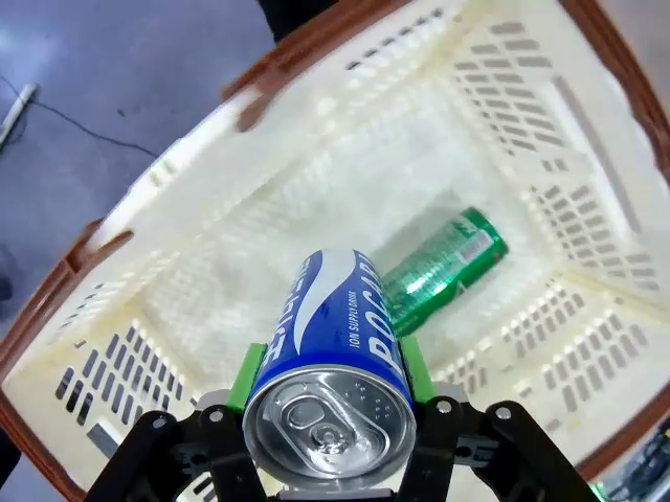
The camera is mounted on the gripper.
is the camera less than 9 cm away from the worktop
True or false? not in view
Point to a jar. not in view
